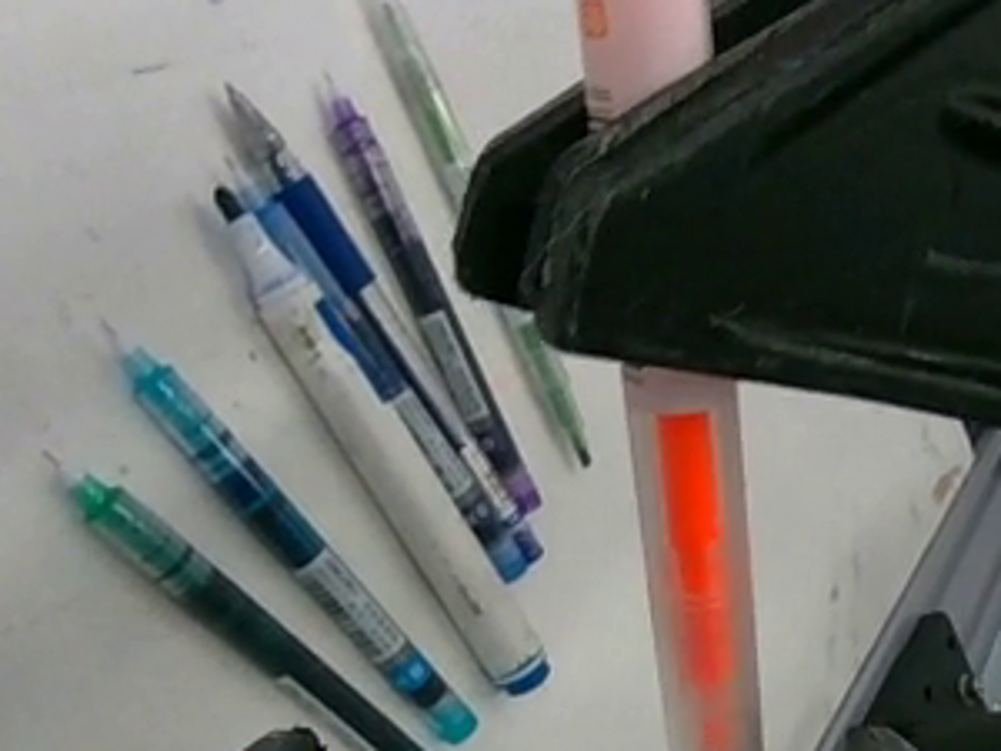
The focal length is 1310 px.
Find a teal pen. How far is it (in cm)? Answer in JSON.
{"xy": [165, 395], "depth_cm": 26.3}
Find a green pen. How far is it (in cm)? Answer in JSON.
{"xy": [395, 35], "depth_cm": 35.3}
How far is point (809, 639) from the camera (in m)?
0.479
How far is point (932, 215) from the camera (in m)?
0.106
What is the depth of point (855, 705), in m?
0.488
